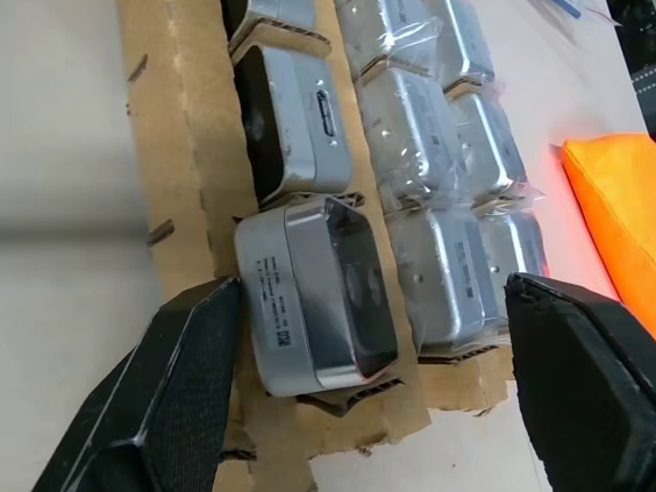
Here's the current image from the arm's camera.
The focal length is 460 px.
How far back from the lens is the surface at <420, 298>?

The range from the camera to the surface at <420, 298> is 13.1 centimeters.

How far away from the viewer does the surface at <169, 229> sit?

The distance between the camera and the surface at <169, 229> comes out to 11.5 centimeters.

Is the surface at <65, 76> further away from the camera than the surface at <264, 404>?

Yes.

